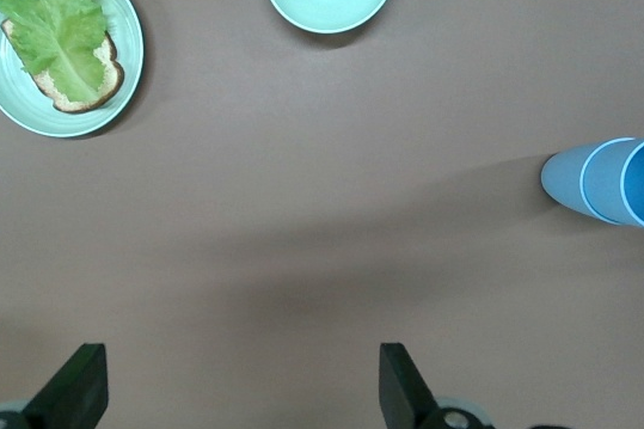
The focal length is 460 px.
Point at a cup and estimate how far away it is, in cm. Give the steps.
Position in the image: (619, 173)
Edges: (618, 142), (618, 220)
Span in pixels = 220 − 142 = 78 px
True span ≈ 6.8 cm
Distance from the camera = focal length × true span ÷ span in pixels = 460 × 6.8 ÷ 78 = 40.1 cm
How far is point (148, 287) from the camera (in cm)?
57.6
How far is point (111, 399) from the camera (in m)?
0.60
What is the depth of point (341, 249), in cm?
55.0
